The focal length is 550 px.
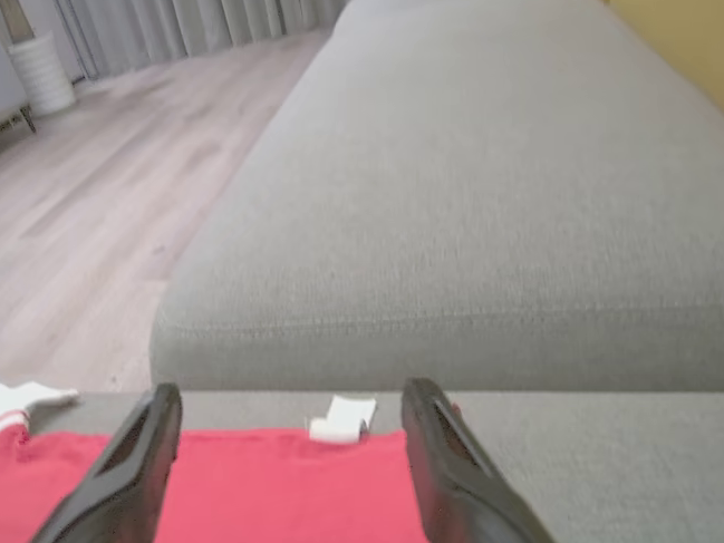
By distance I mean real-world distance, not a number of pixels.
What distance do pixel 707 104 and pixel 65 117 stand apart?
3.010m

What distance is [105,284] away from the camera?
49.20 inches

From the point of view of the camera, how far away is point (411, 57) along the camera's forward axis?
2.946ft

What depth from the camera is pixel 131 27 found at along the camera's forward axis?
11.379 ft

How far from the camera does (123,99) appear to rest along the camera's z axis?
2884mm

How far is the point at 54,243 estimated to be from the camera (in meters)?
1.499

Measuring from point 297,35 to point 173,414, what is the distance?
11.546 ft

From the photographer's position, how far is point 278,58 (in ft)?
9.567

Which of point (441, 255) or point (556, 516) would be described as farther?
point (441, 255)

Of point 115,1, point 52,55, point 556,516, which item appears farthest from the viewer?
point 115,1

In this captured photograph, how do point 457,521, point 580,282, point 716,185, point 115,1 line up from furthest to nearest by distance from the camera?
1. point 115,1
2. point 716,185
3. point 580,282
4. point 457,521

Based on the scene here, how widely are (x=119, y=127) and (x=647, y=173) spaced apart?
240.5 centimetres

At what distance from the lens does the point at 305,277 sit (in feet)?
1.502

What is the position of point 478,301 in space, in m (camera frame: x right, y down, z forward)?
(0.083, 0.023, 0.415)

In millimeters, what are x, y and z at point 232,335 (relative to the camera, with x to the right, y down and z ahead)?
(-107, 52, 444)

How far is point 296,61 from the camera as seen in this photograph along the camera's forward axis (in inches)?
109.51

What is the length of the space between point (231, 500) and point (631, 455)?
0.596 feet

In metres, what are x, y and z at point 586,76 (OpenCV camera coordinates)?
(0.252, -0.219, 0.703)

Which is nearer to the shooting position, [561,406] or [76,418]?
[561,406]

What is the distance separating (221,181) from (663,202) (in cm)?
138.2

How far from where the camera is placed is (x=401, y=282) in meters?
0.435

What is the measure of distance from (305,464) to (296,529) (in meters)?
0.038

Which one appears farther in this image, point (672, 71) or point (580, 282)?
point (672, 71)
